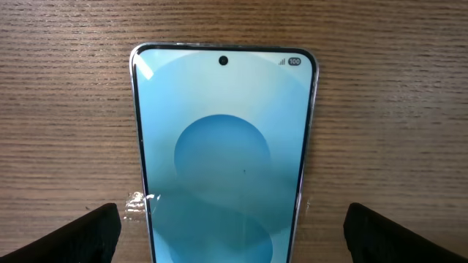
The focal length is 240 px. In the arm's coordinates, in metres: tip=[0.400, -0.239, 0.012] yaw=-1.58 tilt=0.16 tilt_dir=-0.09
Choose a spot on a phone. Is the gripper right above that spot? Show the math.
Phone: at (224, 97)
Where the gripper would land: (232, 191)
Offset right in the picture ≈ -0.003 m
Offset up in the picture ≈ 0.045 m
Picture right, in the arm's axes = (cos(yaw), sin(yaw)) = (cos(-1.58), sin(-1.58)) = (-0.009, -1.000)
Picture up, in the arm's axes = (-sin(yaw), cos(yaw)) = (1.000, -0.009)
Move = offset right × picture right + offset up × picture up = -0.003 × (-0.009, -1.000) + 0.045 × (1.000, -0.009) = (0.045, 0.003) m
Goal = tip + move = (0.400, -0.239) + (0.045, 0.003) = (0.445, -0.236) m
Length of the move = √(0.045² + 0.003²) = 0.045 m
Lined up (within 0.02 m)? 0.045 ≥ 0.02, so no
